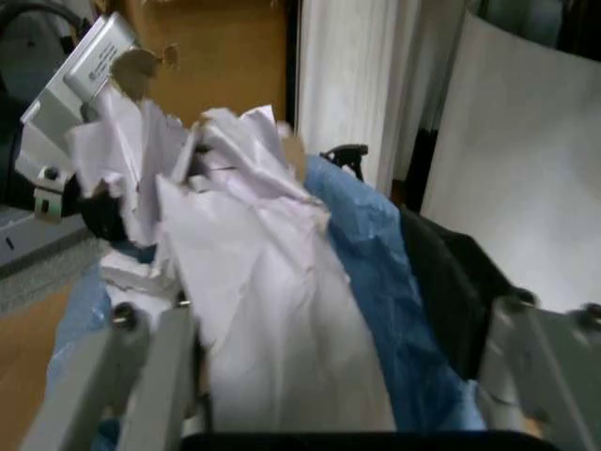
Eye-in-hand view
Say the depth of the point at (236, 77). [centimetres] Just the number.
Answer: 69.1
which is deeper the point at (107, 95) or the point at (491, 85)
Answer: point at (491, 85)
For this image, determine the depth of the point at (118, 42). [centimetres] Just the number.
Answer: 16.4
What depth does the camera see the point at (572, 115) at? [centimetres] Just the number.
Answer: 32.9
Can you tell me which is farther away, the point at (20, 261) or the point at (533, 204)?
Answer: point at (20, 261)
